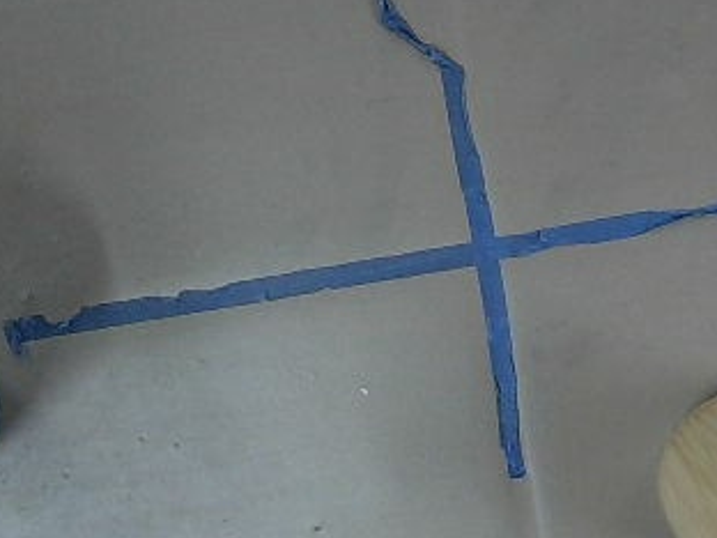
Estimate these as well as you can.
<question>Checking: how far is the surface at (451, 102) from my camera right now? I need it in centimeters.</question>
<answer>43.9 centimetres</answer>
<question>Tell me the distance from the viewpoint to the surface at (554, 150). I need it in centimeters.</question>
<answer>43.7 centimetres</answer>
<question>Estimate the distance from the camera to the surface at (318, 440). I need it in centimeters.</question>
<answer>46.4 centimetres</answer>
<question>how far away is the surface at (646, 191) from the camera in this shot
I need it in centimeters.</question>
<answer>43.6 centimetres</answer>
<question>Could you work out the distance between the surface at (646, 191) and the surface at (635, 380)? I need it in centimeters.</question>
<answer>8.1 centimetres</answer>
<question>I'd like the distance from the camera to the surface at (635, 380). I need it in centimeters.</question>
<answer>44.7 centimetres</answer>
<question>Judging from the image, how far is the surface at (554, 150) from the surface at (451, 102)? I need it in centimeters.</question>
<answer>4.7 centimetres</answer>
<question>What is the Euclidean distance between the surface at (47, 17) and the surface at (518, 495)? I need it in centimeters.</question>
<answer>28.0 centimetres</answer>
